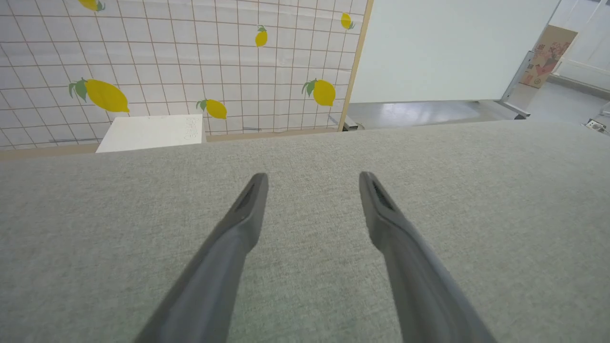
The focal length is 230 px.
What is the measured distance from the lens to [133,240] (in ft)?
0.445

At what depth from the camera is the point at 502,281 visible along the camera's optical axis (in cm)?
13.3

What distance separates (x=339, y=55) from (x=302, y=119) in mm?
230

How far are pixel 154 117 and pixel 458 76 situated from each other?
132.2 centimetres

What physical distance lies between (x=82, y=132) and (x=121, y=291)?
723 mm

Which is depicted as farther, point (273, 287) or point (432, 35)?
point (432, 35)

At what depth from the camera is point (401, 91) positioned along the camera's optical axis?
109.1 cm

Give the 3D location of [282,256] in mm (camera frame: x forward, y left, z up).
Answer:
(134, 12, -54)

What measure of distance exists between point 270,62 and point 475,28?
3.207ft

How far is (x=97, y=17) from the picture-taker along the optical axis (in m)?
0.477

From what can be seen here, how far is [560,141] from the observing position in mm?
330

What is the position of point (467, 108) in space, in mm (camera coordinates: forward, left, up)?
(1341, -956, 309)

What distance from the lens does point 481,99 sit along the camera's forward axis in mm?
1314

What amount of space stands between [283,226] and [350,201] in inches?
2.17

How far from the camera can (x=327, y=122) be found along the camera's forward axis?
0.840 meters

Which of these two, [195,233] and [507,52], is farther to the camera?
[507,52]

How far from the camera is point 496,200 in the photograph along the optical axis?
193 millimetres

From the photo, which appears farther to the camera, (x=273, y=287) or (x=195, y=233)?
(x=195, y=233)

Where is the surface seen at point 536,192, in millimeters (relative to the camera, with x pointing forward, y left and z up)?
(207, -215, -29)

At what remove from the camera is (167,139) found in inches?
22.52

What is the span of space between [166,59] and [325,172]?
1.882 feet

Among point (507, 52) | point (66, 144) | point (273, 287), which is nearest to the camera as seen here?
point (273, 287)

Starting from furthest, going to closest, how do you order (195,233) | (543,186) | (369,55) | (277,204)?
(369,55)
(543,186)
(277,204)
(195,233)
